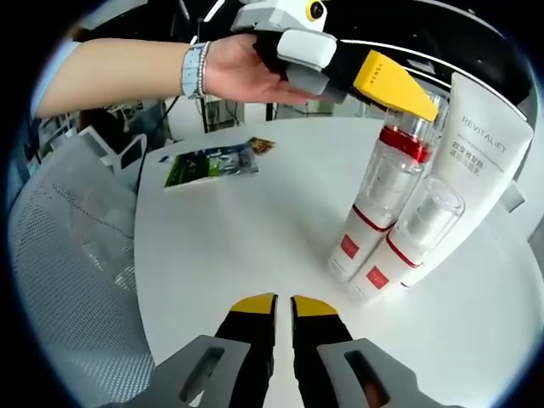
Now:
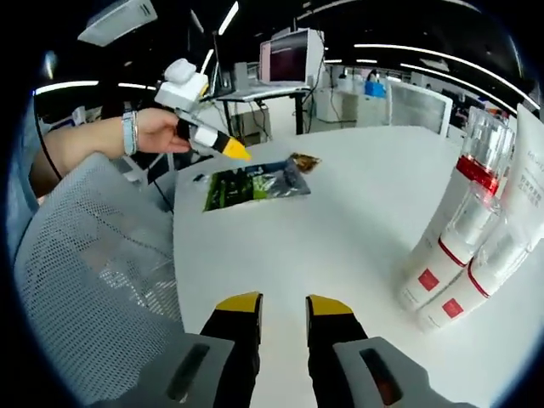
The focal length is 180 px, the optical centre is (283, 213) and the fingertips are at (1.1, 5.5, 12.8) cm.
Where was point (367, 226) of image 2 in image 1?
[306, 201]
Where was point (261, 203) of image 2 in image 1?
[213, 179]
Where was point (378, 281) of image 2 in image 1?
[310, 253]
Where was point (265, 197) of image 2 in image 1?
[218, 175]
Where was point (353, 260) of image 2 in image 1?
[286, 231]
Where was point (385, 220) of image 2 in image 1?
[325, 197]
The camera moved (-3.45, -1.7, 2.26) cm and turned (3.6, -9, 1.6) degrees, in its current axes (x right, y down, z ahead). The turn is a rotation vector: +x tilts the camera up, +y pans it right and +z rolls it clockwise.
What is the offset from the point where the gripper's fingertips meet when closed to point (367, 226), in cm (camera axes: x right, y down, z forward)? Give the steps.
Same point in image 1: (306, 201)
Lens distortion: too large to triangulate
Depth by eye ≈ 20.2 cm
Right of the camera ≈ 10.2 cm
Down from the camera ≈ 1.6 cm
Offset = (right, down, depth) - fingertips = (10.2, 1.6, 20.2) - (1.1, 5.5, 12.8) = (9.1, -3.9, 7.4) cm
Between the fingers? no
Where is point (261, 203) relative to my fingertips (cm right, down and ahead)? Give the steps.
Same point in image 1: (213, 179)
Lens distortion: too large to triangulate
Depth by eye ≈ 24.9 cm
Right of the camera = (x - centre x) · depth / focal length = (261 - 283) · 24.9 / 180 = -3.0 cm
Down from the camera = (y - centre y) · depth / focal length = (203 - 213) · 24.9 / 180 = -1.4 cm
Offset = (right, down, depth) - fingertips = (-3.0, -1.4, 24.9) - (1.1, 5.5, 12.8) = (-4.1, -6.9, 12.1) cm
Between the fingers? no
